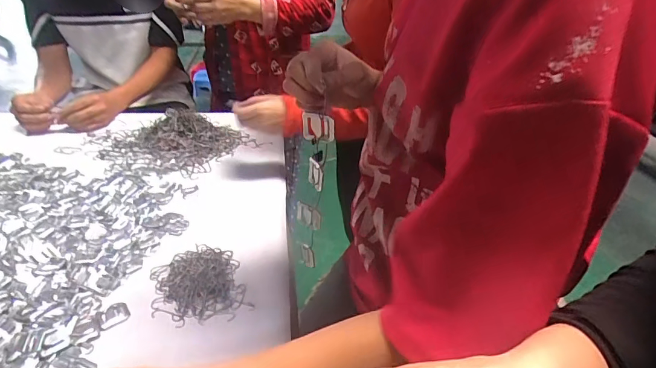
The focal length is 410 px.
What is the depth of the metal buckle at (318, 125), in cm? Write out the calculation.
Edge pixels: (302, 127), (334, 127)
True size ≈ 3.3 cm
Apparent size = 334 - 302 = 32 px
Distance from the camera = focal length · true size / apparent size = 410 · 3.3 / 32 = 42.3 cm
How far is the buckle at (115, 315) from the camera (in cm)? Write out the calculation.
Edge pixels: (100, 326), (130, 312)
True size ≈ 4.1 cm
Apparent size = √((130 - 100)² + (326 - 312)²) = 33 px
Distance from the camera = focal length · true size / apparent size = 410 · 4.1 / 33 = 50.9 cm
